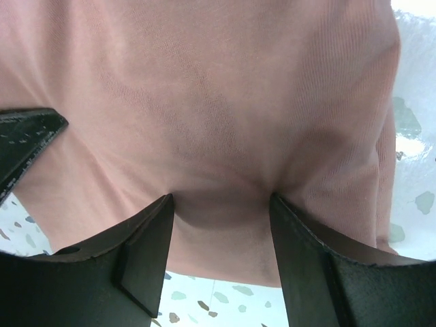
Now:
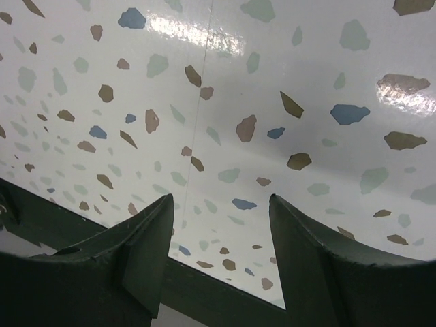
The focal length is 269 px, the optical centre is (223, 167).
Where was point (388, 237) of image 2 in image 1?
out of view
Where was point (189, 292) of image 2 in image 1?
out of view
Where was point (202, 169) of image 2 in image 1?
out of view
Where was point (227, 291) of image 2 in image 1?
out of view
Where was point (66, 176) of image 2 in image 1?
out of view
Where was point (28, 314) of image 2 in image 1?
on the gripper
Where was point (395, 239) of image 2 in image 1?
out of view
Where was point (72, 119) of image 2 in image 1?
hidden
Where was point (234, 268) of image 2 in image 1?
out of view
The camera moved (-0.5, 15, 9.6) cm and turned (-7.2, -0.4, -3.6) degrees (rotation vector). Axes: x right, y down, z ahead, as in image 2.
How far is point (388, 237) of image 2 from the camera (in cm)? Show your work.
Same point in image 1: out of view, so can't triangulate
Estimated depth ≈ 18.1 cm
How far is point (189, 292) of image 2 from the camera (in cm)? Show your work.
Same point in image 1: out of view, so can't triangulate
Estimated depth ≈ 32.3 cm
